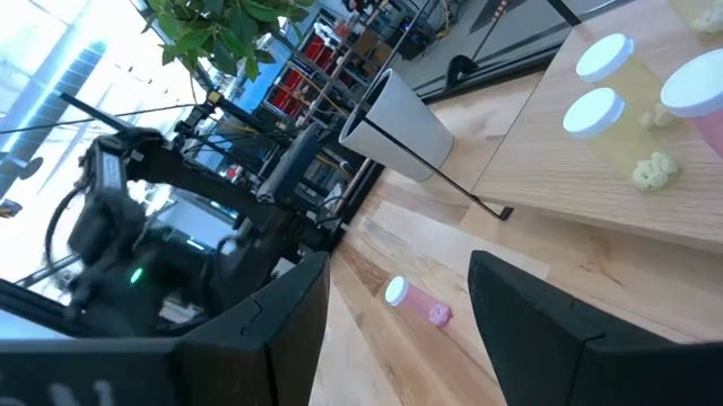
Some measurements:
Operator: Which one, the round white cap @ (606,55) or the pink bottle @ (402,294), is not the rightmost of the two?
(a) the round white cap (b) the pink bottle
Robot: (b)
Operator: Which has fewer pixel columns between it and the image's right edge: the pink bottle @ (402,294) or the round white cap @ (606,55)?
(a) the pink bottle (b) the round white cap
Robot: (b)
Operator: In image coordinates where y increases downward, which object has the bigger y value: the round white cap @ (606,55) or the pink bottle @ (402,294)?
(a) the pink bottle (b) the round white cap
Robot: (a)
